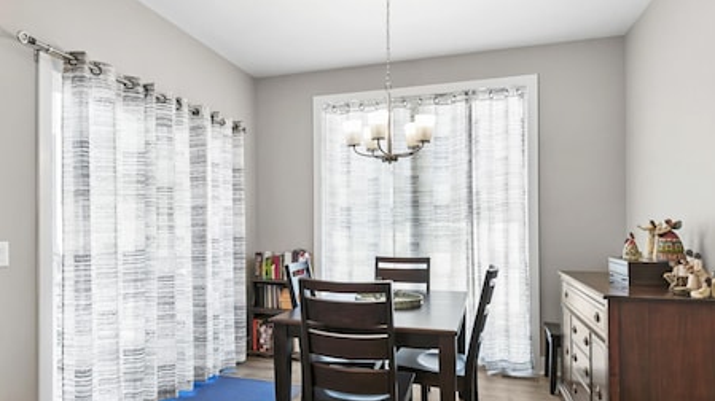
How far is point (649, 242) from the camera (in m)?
2.777
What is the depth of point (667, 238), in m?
2.639
